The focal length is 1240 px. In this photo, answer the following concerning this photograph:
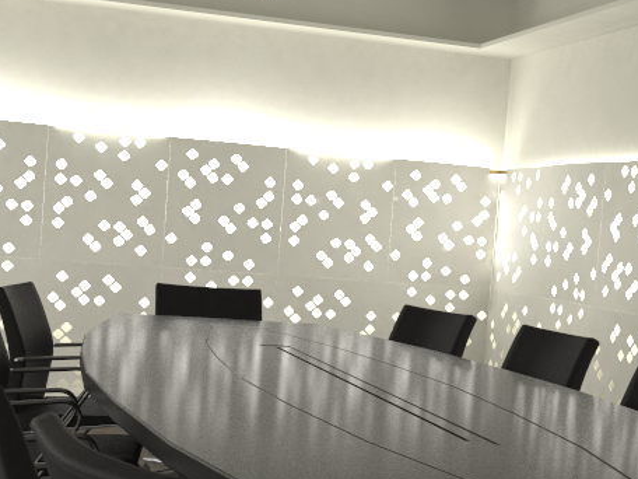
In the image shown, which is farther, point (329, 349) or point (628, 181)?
point (628, 181)

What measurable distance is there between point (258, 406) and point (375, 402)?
308 millimetres

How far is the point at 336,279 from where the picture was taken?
6.46 metres

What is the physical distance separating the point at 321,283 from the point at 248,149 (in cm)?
79

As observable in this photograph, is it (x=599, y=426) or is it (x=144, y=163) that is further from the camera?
(x=144, y=163)

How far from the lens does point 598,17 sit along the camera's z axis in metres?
5.42

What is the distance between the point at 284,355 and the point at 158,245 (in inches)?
115

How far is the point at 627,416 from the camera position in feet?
8.74

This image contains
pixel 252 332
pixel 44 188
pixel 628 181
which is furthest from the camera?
pixel 44 188

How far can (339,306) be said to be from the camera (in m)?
6.48

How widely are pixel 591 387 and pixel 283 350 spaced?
238 cm

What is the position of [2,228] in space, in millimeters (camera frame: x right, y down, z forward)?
(-1531, -48, 6055)

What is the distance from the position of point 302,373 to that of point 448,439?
0.87 m

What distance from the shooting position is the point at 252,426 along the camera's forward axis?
2.17 m

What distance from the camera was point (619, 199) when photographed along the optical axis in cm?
543

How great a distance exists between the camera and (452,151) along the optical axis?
22.3ft

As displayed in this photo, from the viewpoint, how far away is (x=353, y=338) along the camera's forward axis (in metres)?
4.12

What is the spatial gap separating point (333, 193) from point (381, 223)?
0.30 metres

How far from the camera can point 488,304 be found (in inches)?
264

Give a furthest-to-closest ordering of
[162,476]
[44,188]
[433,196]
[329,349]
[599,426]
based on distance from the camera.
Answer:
1. [433,196]
2. [44,188]
3. [329,349]
4. [599,426]
5. [162,476]

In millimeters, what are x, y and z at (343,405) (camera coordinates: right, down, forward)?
(50, 338, 2512)

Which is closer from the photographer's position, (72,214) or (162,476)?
(162,476)

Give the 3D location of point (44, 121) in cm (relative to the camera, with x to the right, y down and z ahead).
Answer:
(-136, -58, 622)
